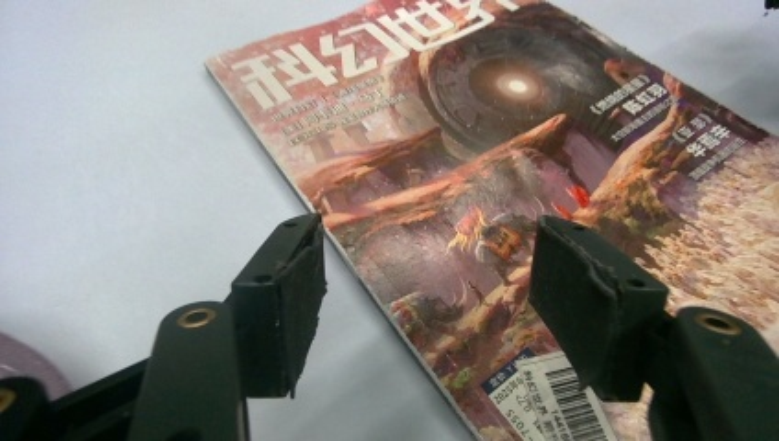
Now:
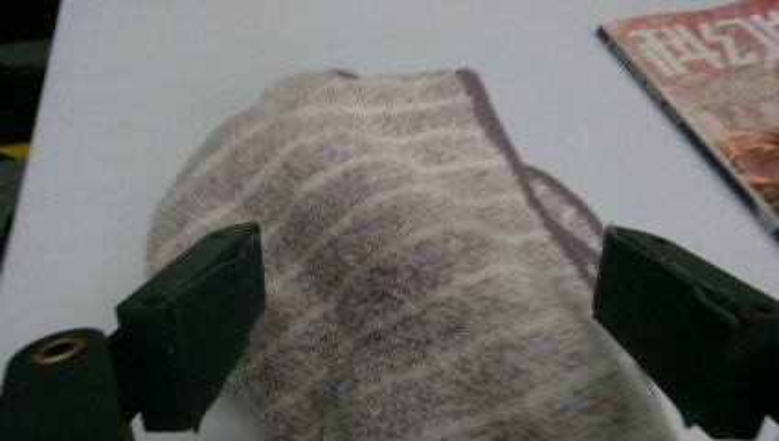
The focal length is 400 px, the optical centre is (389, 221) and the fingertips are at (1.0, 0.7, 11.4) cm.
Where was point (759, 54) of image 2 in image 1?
[378, 58]
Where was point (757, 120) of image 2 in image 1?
[357, 139]
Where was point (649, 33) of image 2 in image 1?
[258, 62]
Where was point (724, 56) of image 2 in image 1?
[339, 69]
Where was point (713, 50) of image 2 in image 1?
[328, 65]
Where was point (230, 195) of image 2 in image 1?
out of view
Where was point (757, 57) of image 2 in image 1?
[375, 63]
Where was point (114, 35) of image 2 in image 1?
out of view
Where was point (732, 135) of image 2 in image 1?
[322, 167]
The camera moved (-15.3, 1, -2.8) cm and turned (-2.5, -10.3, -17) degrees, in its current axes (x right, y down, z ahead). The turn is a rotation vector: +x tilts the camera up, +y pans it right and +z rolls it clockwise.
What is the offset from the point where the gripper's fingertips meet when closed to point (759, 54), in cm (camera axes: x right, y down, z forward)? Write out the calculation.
Same point in image 1: (378, 58)
Lens distortion: small
Corrected for the turn = (378, 58) rotated by (2.5, 10.3, 17) degrees = (503, 48)
Parallax in x = 503 - 759 = -256 px
Pixels from centre = 503 - 389 = 114 px
Depth = (focal length × move right - pixels from centre × move ahead) / parallax = (400 × (-15.3) - 114 × (-2.8)) / (-256) = (-6120 - (-319.2)) / (-256) = -5800.8 / (-256) = 22.7 cm
Right of the camera = (x - centre x) × depth / focal length = (759 - 389) × 22.7 / 400 = 21.0 cm
Down from the camera = (y - centre y) × depth / focal length = (54 - 221) × 22.7 / 400 = -9.5 cm
From the fingertips = (right, down, depth) - fingertips = (21.0, -9.5, 22.7) - (1.0, 0.7, 11.4) = (20.0, -10.2, 11.3) cm
Between the fingers? no
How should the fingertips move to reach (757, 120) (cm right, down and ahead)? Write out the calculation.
Same point in image 1: (357, 139)
Lens distortion: small
Corrected for the turn = (357, 139) rotated by (2.5, 10.3, 17) degrees = (457, 125)
Parallax in x = 457 - 757 = -300 px
Pixels from centre = 457 - 389 = 68 px
Depth = (focal length × move right - pixels from centre × move ahead) / parallax = (400 × (-15.3) - 68 × (-2.8)) / (-300) = (-6120 - (-190.4)) / (-300) = -5929.6 / (-300) = 19.8 cm
Right of the camera ≈ 18.4 cm
Down from the camera ≈ -5.0 cm
From the fingertips = (right, down, depth) - fingertips = (18.4, -5.0, 19.8) - (1.0, 0.7, 11.4) = (17.4, -5.7, 8.4) cm
Between the fingers? no
